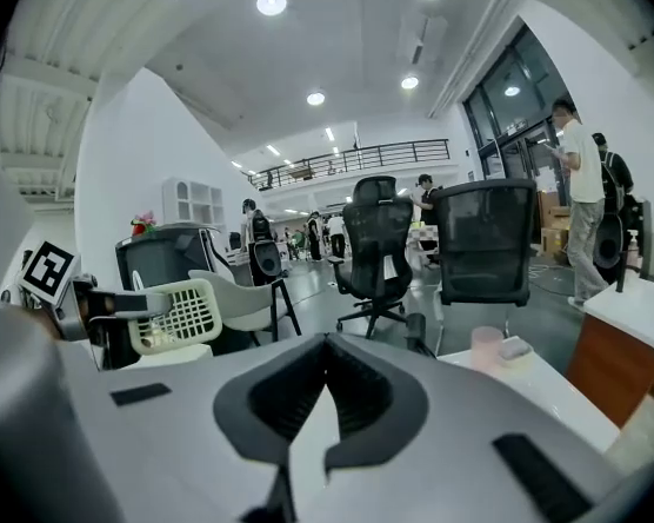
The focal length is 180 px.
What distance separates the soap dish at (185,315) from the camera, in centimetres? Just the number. 20.1
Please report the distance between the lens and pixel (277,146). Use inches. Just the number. 229.4
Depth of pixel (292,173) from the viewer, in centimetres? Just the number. 603.0
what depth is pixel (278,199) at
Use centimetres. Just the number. 602.9
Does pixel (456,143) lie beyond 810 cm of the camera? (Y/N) N
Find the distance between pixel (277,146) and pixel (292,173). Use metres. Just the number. 1.294
